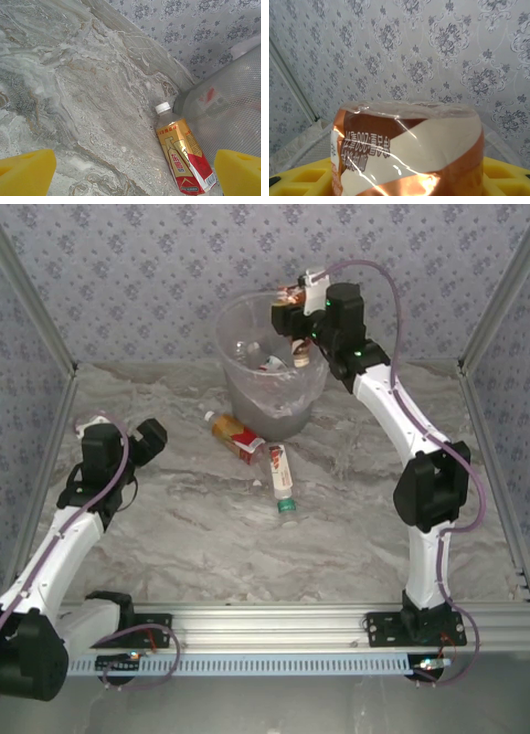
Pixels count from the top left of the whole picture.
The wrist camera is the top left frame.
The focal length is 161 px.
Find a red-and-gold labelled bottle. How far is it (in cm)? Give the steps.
Location: (183, 159)
Edge pixels: (165, 157), (196, 141)
Span in pixels = sqrt((196 - 165)**2 + (157 - 141)**2) = 35 px
Actual span ~ 7.0 cm
Distance from the camera = focal length * actual span / span in pixels = 161 * 7.0 / 35 = 32.2 cm
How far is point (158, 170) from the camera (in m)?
0.322
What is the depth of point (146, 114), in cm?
36.0
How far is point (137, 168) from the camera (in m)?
0.298
